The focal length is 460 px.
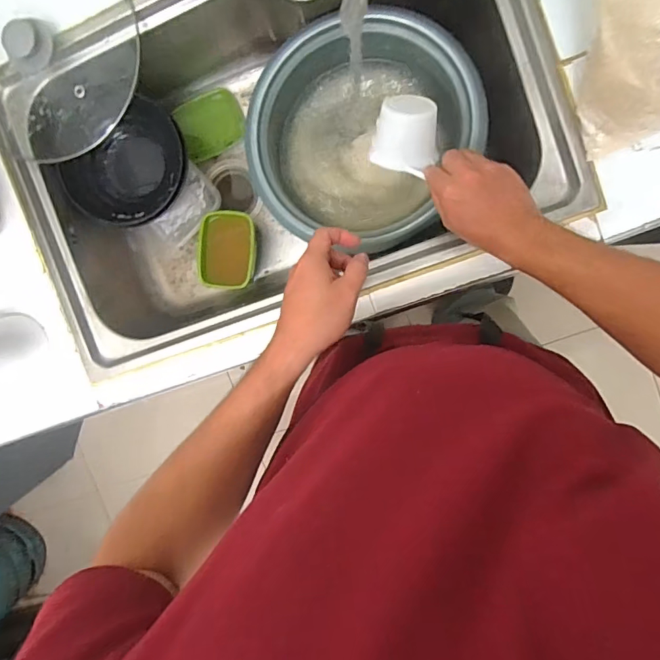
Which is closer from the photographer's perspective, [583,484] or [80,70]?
[583,484]

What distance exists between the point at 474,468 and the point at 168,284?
0.65m

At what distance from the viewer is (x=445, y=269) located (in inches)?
21.33

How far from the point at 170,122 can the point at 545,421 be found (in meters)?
0.58

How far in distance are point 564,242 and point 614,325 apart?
86mm

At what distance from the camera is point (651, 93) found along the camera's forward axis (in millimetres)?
430

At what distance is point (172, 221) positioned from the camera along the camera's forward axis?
708 mm

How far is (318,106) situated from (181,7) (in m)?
0.22

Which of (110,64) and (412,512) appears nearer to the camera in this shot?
(412,512)

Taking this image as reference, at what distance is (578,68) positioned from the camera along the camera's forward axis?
0.50m

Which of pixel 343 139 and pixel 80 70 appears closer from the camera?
pixel 80 70

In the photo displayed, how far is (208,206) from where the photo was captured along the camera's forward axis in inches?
27.97

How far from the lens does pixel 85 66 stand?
530 mm

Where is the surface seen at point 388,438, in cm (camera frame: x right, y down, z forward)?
(3.4, 6.3, 27.7)

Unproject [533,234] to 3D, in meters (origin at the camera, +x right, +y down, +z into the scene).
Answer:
(0.189, -0.090, 0.444)

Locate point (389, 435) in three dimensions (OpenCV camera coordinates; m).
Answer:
(0.035, 0.062, 0.279)

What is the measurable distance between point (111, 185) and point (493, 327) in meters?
0.57

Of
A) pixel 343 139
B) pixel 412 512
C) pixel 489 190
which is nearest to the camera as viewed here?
pixel 412 512

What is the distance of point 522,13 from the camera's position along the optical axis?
50.6 centimetres

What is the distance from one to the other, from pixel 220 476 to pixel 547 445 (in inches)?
9.81

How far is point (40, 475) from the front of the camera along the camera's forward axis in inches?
53.95

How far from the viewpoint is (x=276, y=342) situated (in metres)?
0.42

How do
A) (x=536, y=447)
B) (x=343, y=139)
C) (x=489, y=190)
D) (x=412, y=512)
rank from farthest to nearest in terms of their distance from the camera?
(x=343, y=139)
(x=489, y=190)
(x=536, y=447)
(x=412, y=512)
